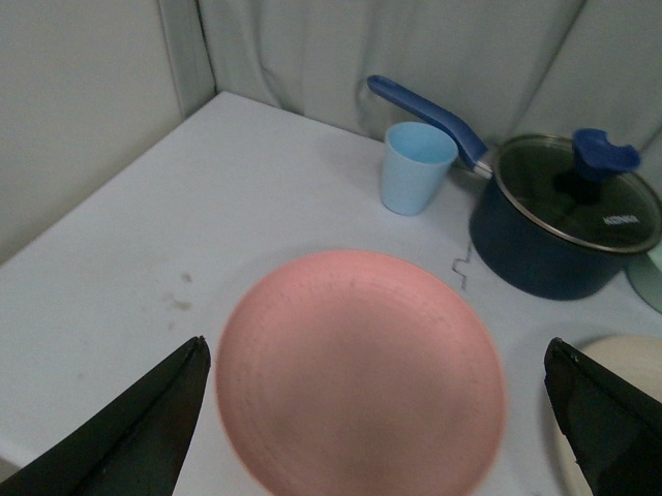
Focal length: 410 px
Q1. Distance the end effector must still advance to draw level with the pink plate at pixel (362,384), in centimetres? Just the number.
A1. 16.4

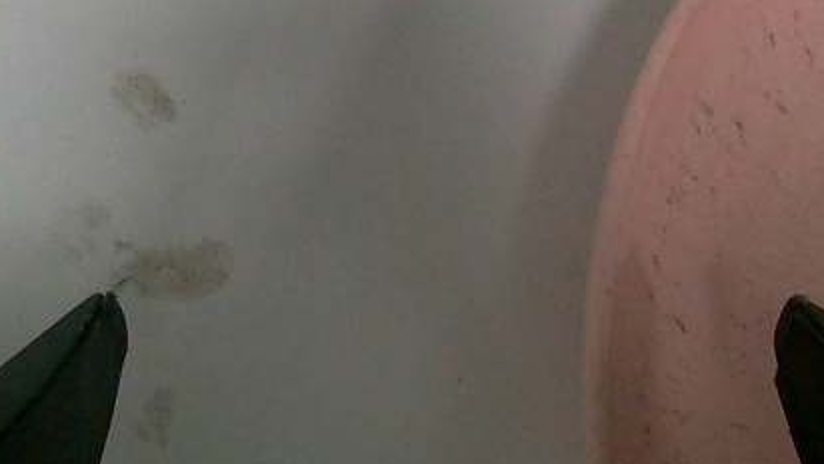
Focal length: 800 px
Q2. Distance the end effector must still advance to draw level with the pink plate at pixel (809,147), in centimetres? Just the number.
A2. 4.4

